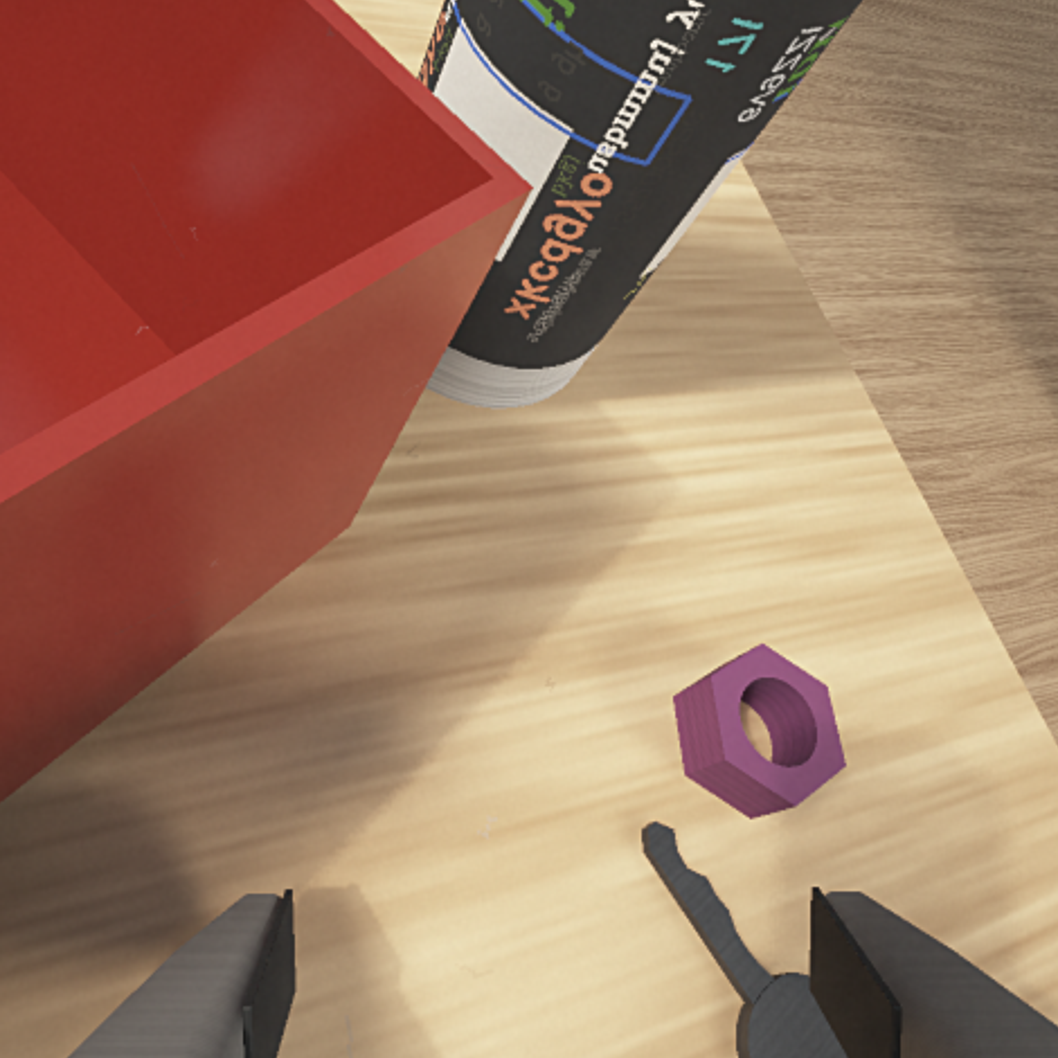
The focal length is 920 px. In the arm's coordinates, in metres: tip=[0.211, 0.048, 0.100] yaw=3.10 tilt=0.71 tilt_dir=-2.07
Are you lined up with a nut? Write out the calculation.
Nut: at (784, 719)
Where the gripper would land if it went straight down: (488, 947)
Error right in the image ≈ 0.059 m
Error up in the image ≈ 0.039 m
Image right, in the arm's axes = (cos(yaw), sin(yaw)) = (cos(3.10), sin(3.10)) = (-0.999, 0.042)
Image up, in the arm's axes = (-sin(yaw), cos(yaw)) = (-0.042, -0.999)
Move = error right * image right + error up * image up = 0.059 * (-0.999, 0.042) + 0.039 * (-0.042, -0.999) = (-0.061, -0.036) m
Target = tip + move = (0.211, 0.048) + (-0.061, -0.036) = (0.150, 0.012) m
Length of the move = sqrt((-0.061)^2 + (-0.036)^2) = 0.071 m
Lined up (within 0.02 m)? 0.071 >= 0.02, so no
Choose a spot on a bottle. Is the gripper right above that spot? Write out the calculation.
Bottle: at (635, 68)
Where the gripper would land if it went straight down: (488, 947)
Error right in the image ≈ -0.007 m (measured in the arm's xy plane; from this camera angle, the point appears right of the landing spot)
Error up in the image ≈ 0.103 m
Image right, in the arm's axes = (cos(yaw), sin(yaw)) = (cos(3.10), sin(3.10)) = (-0.999, 0.042)
Image up, in the arm's axes = (-sin(yaw), cos(yaw)) = (-0.042, -0.999)
Move = error right * image right + error up * image up = -0.007 * (-0.999, 0.042) + 0.103 * (-0.042, -0.999) = (0.003, -0.103) m
Target = tip + move = (0.211, 0.048) + (0.003, -0.103) = (0.214, -0.055) m
Length of the move = sqrt(0.003^2 + (-0.103)^2) = 0.103 m
Lined up (within 0.02 m)? 0.103 >= 0.02, so no
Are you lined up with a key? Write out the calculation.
Key: at (770, 1002)
Where the gripper would land if it went straight down: (488, 947)
Error right in the image ≈ 0.048 m
Error up in the image ≈ -0.008 m
Image right, in the arm's axes = (cos(yaw), sin(yaw)) = (cos(3.10), sin(3.10)) = (-0.999, 0.042)
Image up, in the arm's axes = (-sin(yaw), cos(yaw)) = (-0.042, -0.999)
Move = error right * image right + error up * image up = 0.048 * (-0.999, 0.042) + (-0.008) * (-0.042, -0.999) = (-0.048, 0.010) m
Target = tip + move = (0.211, 0.048) + (-0.048, 0.010) = (0.163, 0.058) m
Length of the move = sqrt((-0.048)^2 + 0.010^2) = 0.049 m
Lined up (within 0.02 m)? 0.049 >= 0.02, so no
